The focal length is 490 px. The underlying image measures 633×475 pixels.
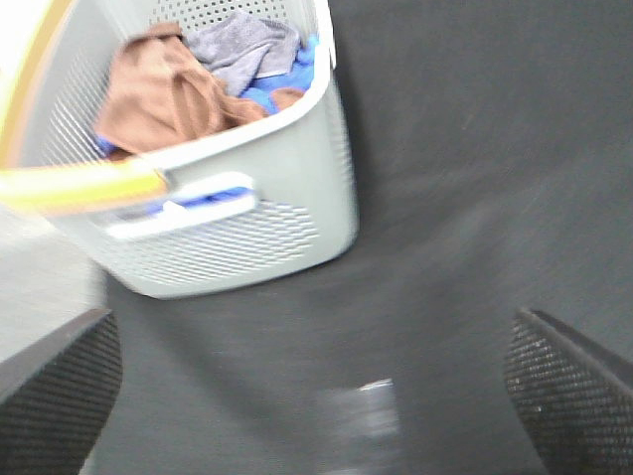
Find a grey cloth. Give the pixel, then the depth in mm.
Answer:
(242, 44), 581 mm

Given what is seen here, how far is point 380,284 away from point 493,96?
10.01 inches

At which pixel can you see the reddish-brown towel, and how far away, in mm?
(163, 93), 473 mm

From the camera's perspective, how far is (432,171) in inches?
19.38

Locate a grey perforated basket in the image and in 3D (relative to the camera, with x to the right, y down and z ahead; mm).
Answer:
[287, 198], at (-21, -29, 359)

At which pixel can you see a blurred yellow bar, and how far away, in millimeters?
[79, 188], 312 millimeters

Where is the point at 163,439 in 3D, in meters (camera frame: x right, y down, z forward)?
(-0.124, 0.163, 0.408)

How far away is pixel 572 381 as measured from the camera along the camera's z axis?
3.81 inches

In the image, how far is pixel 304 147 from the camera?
0.322 m

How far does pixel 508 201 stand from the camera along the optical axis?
453 millimetres

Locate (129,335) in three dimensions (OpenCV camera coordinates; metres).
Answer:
(-0.176, 0.092, 0.470)

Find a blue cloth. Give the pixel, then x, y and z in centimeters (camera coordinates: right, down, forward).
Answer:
(287,83), at (-3.2, -17.1, 54.0)

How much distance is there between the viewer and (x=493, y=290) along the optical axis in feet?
1.347

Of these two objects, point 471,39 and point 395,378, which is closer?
point 395,378

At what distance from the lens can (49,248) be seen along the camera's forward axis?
0.554 meters

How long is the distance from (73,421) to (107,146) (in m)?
0.435

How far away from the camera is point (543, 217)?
436 mm

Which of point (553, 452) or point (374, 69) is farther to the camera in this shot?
point (374, 69)

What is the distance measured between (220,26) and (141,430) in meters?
0.463

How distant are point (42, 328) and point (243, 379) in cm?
23.0

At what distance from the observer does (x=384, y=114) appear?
0.551 meters

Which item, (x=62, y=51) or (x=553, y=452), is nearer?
(x=553, y=452)
